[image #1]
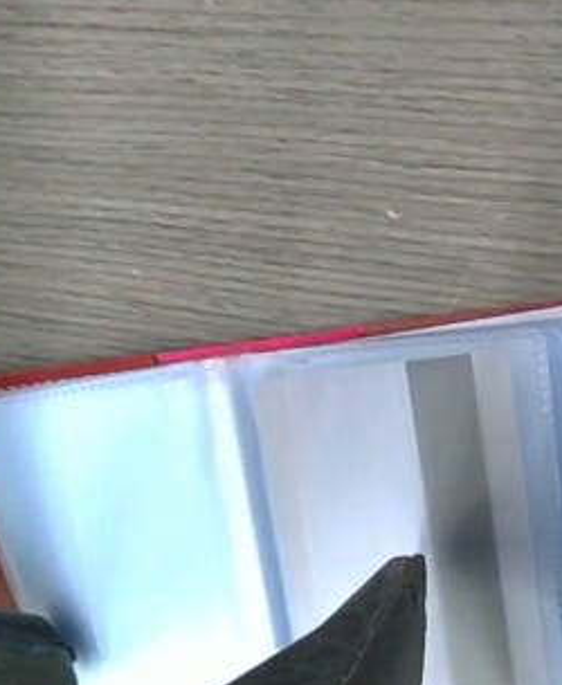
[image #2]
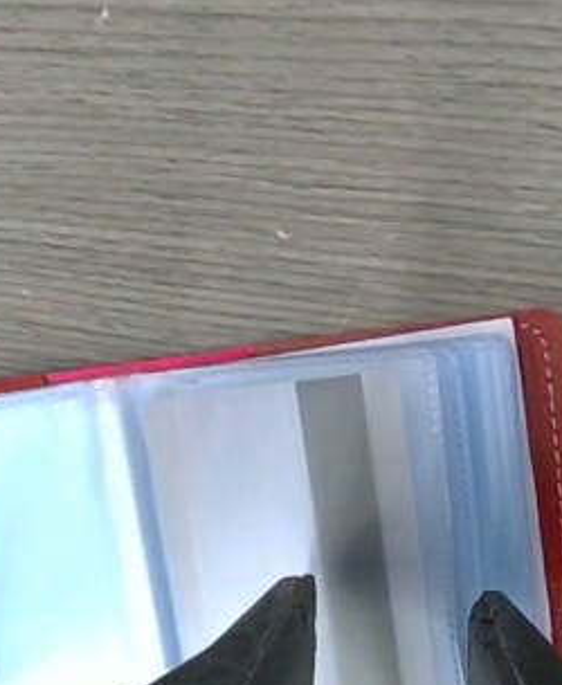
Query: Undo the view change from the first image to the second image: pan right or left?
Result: left
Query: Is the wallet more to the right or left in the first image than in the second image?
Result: right
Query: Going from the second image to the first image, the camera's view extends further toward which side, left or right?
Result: left
